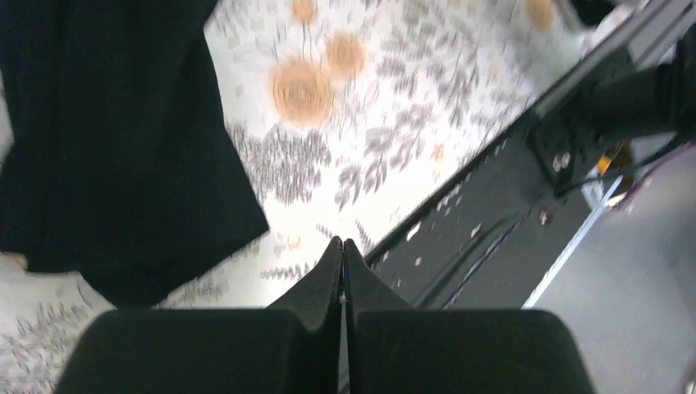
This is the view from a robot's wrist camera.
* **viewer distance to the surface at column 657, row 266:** 39.5 centimetres
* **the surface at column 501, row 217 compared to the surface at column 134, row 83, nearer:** the surface at column 134, row 83
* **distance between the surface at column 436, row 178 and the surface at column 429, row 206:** 2.2 centimetres
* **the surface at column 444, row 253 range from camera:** 26.2 centimetres
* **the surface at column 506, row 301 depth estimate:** 28.4 centimetres
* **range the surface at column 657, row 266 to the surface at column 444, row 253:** 31.0 centimetres
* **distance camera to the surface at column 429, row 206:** 26.0 centimetres
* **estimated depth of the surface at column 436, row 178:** 26.4 centimetres
